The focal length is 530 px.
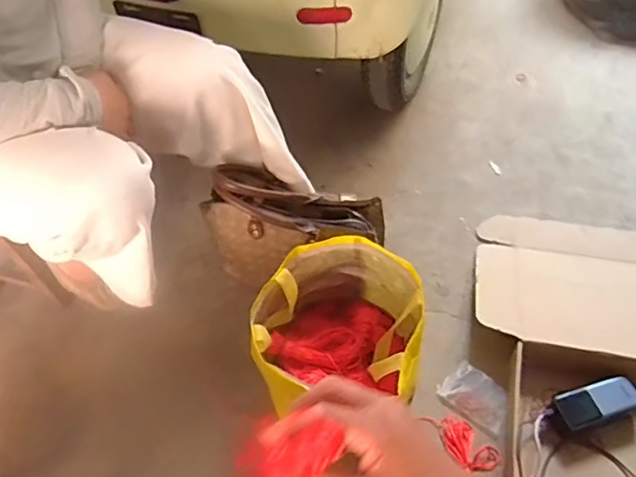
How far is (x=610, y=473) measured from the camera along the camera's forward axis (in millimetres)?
802

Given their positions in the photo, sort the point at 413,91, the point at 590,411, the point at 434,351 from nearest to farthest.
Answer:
the point at 590,411 → the point at 434,351 → the point at 413,91

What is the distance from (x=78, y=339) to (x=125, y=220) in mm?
465

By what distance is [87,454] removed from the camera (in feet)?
2.876

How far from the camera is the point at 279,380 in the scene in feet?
2.273

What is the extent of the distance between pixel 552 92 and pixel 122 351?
3.718 feet

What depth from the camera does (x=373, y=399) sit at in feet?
1.238

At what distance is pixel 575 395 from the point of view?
0.823m

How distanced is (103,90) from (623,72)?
120.7 centimetres

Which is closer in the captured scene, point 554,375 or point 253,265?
point 554,375

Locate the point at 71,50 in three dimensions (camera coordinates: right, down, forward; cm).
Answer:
(-33.9, -25.9, 72.6)

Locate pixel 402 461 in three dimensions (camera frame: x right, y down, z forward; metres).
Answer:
(0.054, 0.142, 0.345)

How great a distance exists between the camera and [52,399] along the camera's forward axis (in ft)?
3.059

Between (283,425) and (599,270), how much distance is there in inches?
31.48

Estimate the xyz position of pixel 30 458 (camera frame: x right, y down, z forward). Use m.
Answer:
(-0.461, 0.353, 0.866)

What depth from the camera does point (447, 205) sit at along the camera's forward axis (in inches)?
45.07

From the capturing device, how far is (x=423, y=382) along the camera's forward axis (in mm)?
905

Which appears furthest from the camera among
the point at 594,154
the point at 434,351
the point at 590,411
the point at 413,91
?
the point at 413,91

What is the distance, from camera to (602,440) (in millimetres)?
822

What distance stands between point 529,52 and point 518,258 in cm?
67.8

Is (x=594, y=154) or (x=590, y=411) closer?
(x=590, y=411)

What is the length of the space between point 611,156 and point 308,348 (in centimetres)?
81.1

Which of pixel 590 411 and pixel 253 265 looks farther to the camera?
pixel 253 265
